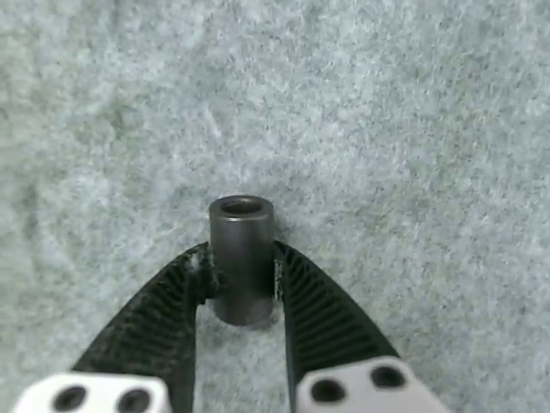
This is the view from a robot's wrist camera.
Seen from the camera, the upright dark sleeve at x=241, y=259 lies at a depth of 10.9 cm.
The real-world length of the upright dark sleeve at x=241, y=259 comes to approximately 3.9 cm.
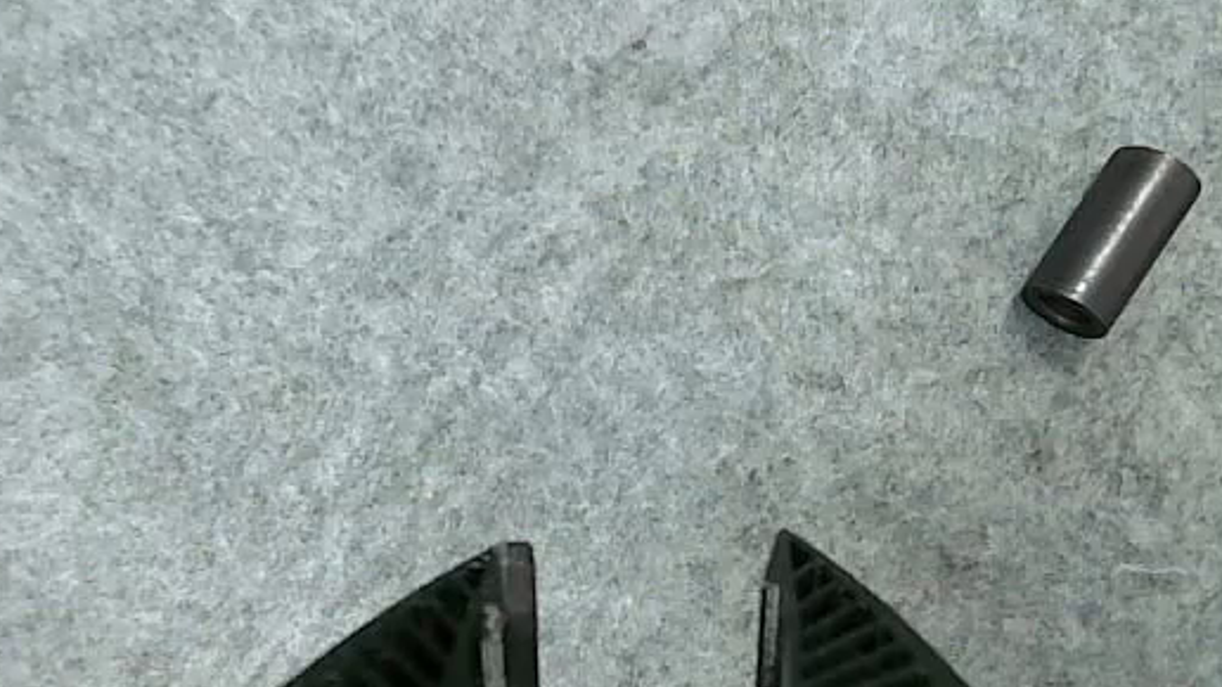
Seen from the camera, the loose sleeve at x=1111, y=240 lies at a depth of 18.4 cm.
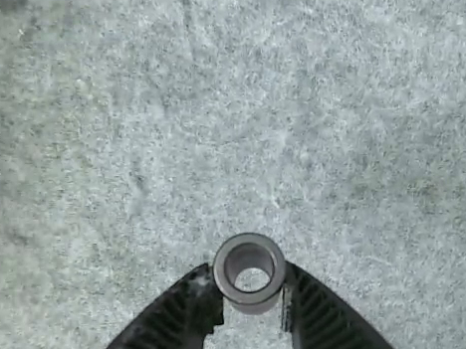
Seen from the camera, the grey metal tube at x=250, y=252 lies at a depth of 12.4 cm.
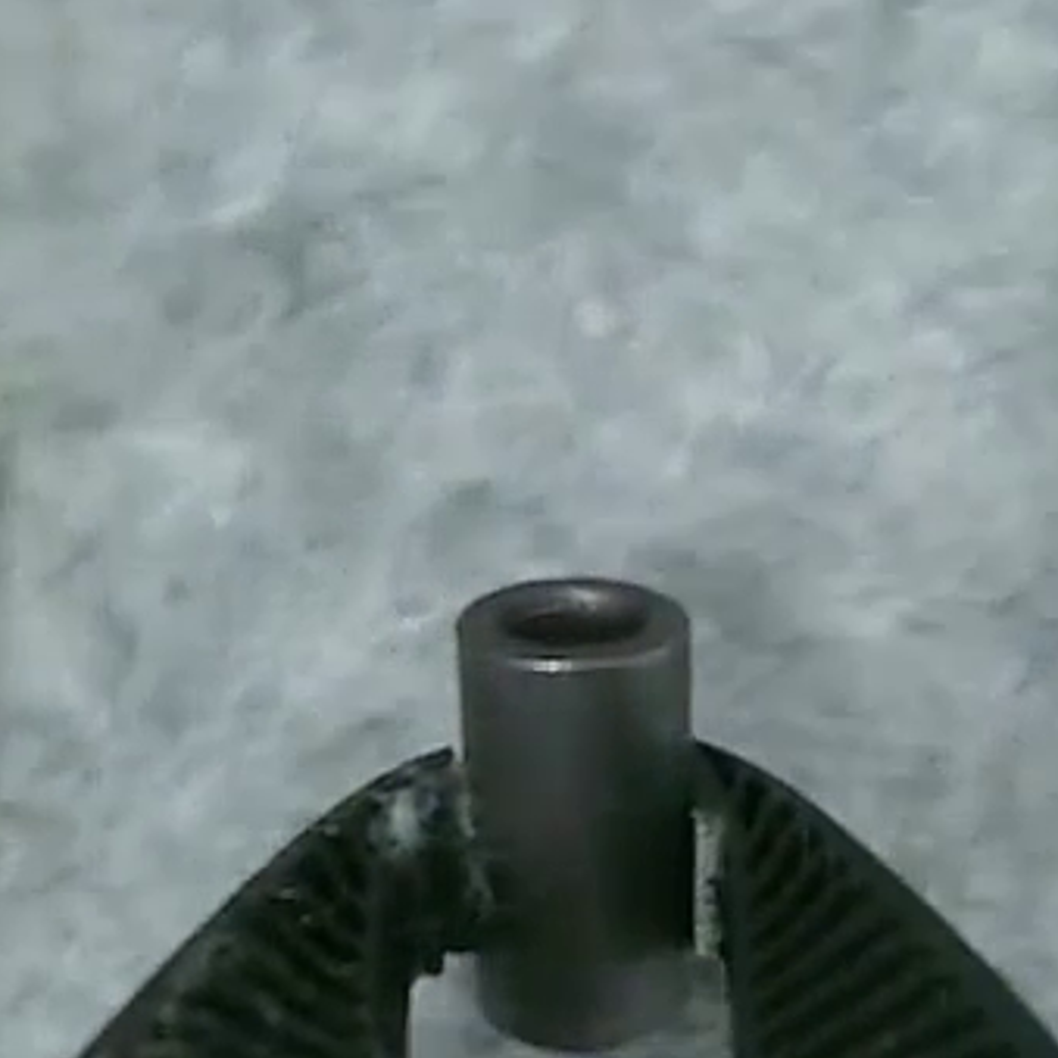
Seen from the camera, the sleeve at x=575, y=775 lies at a depth of 10.9 cm.
